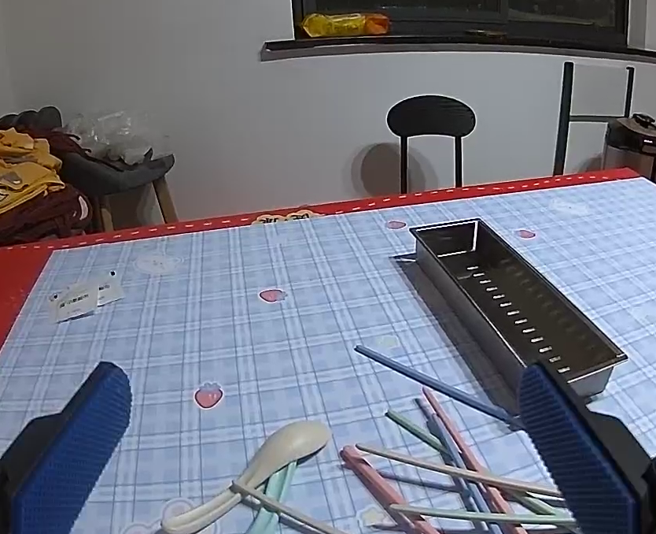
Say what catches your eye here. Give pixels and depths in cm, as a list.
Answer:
- long perforated metal tray (515, 298): 50.4 cm

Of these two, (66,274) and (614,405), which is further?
(66,274)

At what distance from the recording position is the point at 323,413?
383mm

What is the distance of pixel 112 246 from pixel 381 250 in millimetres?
380

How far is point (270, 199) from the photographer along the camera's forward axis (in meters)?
1.479

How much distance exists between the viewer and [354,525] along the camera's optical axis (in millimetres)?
291

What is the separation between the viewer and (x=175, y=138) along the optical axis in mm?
1321

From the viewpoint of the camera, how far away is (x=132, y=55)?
1.180m

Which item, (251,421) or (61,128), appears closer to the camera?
(251,421)

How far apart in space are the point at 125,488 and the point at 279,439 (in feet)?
0.408

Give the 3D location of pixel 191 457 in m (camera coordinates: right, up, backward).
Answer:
(-0.104, -0.147, -0.342)

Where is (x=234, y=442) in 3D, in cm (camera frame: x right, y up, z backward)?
(-7.3, -13.7, -35.7)

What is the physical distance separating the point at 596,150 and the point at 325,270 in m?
1.588

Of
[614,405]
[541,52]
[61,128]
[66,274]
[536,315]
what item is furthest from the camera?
[541,52]

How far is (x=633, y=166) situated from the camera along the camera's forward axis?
1335 millimetres

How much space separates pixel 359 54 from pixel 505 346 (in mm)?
1168

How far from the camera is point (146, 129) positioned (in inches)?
43.77

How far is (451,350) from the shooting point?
440mm
